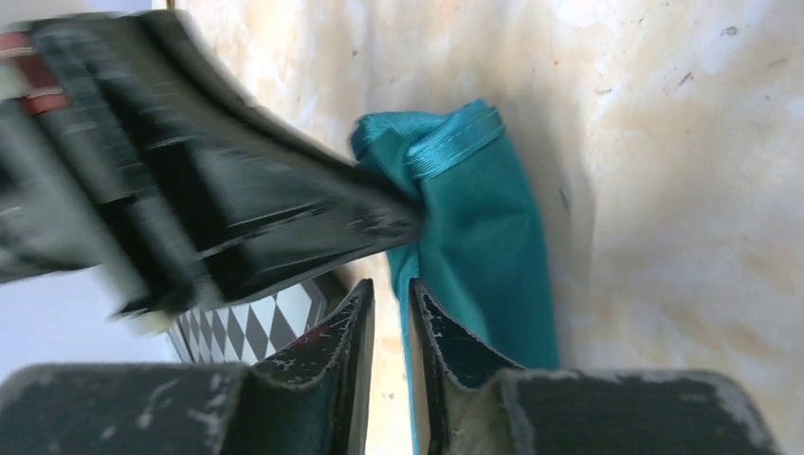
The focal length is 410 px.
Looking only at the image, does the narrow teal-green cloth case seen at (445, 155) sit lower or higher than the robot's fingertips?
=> higher
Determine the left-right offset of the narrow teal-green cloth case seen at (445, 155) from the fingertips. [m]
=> right 0.017m
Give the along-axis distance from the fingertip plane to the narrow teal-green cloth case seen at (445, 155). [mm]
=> 16mm
